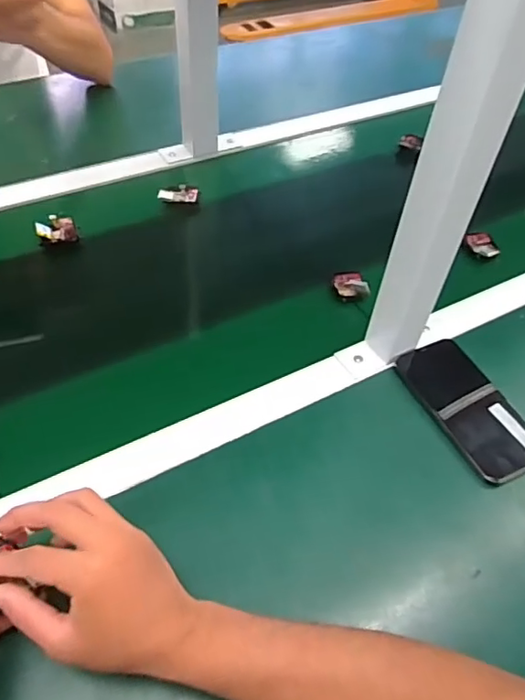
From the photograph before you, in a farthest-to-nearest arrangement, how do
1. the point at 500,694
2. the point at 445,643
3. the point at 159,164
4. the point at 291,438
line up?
the point at 159,164 → the point at 291,438 → the point at 445,643 → the point at 500,694

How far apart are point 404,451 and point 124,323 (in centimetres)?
75.8

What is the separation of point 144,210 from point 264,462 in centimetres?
65.8

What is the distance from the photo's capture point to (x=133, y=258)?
1.067m

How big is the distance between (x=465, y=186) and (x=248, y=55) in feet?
6.451

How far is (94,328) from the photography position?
1126mm

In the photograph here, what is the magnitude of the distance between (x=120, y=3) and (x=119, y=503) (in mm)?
2522

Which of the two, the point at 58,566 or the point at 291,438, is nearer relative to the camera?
the point at 58,566

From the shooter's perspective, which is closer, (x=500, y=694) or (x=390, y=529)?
(x=500, y=694)

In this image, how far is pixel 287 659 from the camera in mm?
324

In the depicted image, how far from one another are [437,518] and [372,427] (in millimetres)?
100

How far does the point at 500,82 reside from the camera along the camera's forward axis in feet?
1.207

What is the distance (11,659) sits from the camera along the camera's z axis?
14.52 inches

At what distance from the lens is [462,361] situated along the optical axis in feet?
1.843

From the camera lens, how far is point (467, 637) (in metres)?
0.408

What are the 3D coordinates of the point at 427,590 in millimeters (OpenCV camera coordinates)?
(129, 188, 419)

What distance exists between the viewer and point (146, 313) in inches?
43.75

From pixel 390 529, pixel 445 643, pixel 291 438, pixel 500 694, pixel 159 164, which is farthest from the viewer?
pixel 159 164

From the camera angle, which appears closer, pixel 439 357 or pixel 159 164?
pixel 439 357

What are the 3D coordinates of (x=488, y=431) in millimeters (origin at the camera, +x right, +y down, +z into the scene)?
(211, 76, 509)

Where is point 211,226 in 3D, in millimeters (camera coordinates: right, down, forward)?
(-82, -198, 915)

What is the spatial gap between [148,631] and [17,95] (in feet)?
3.213

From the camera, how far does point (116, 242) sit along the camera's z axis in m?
1.052
